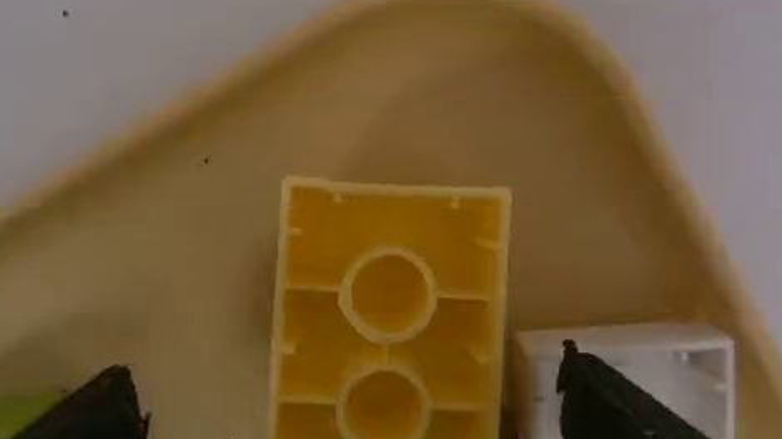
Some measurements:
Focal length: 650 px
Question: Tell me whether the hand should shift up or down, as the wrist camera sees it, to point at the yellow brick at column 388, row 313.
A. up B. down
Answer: A

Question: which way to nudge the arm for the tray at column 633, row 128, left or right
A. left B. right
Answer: B

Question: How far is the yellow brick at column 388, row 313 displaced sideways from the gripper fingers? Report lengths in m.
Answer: 0.005m right

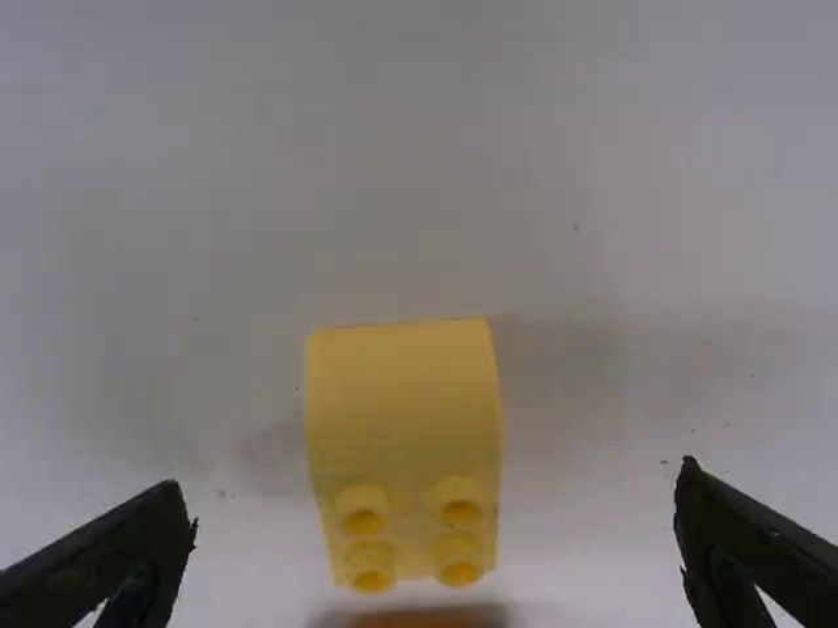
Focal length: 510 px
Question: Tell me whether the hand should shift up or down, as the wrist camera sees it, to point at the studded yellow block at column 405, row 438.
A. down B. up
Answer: B

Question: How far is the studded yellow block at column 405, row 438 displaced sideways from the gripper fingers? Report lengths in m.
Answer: 0.004m left

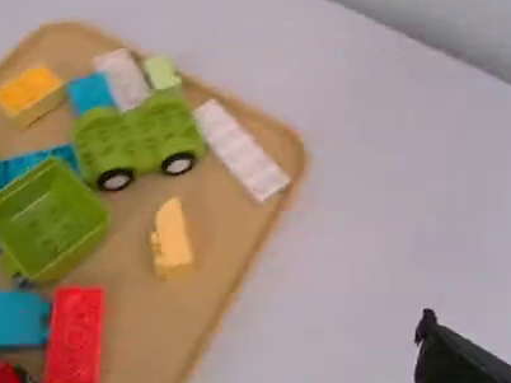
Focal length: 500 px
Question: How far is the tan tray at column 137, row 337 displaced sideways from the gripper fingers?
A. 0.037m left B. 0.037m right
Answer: A

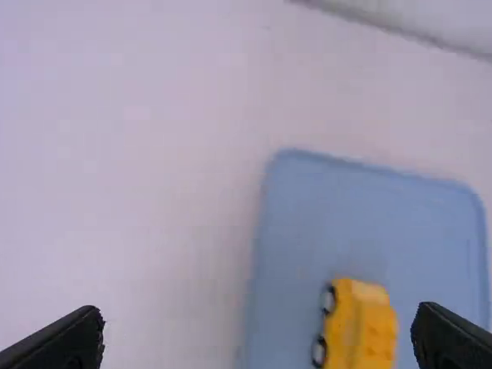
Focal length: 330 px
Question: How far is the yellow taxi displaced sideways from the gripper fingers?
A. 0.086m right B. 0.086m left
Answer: A

